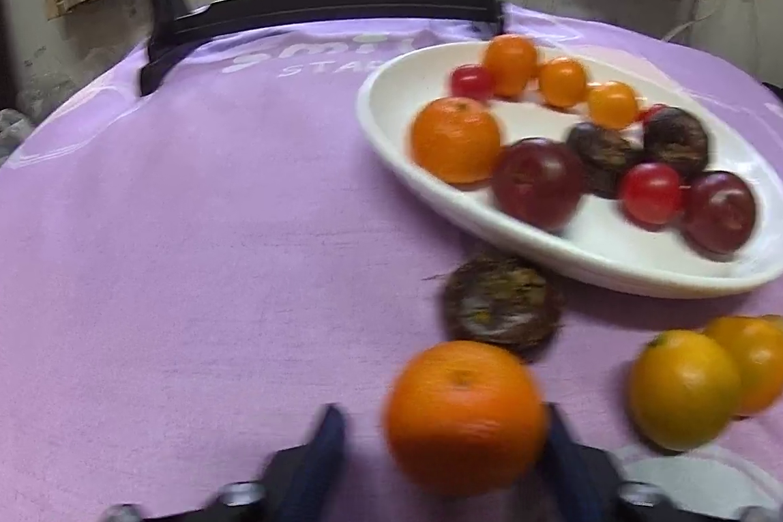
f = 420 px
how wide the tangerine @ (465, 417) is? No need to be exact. 4 cm
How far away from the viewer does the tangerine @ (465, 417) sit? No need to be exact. 9 cm
